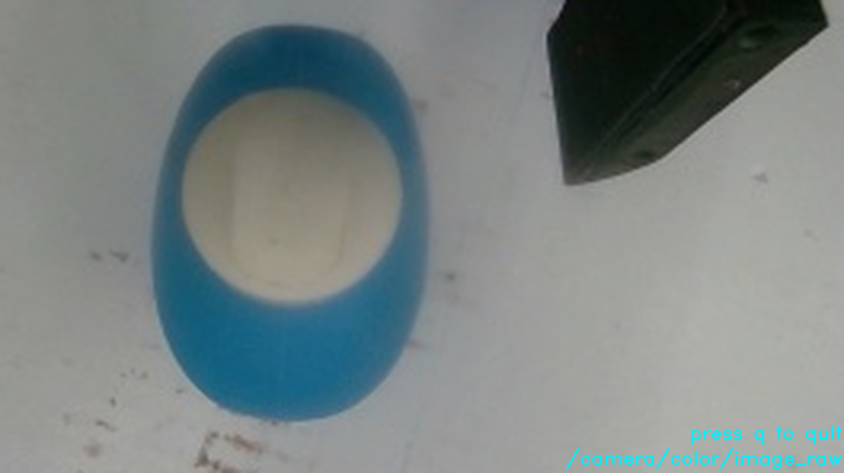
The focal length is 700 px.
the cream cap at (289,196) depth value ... 10.0cm.
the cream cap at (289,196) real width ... 3.2cm.
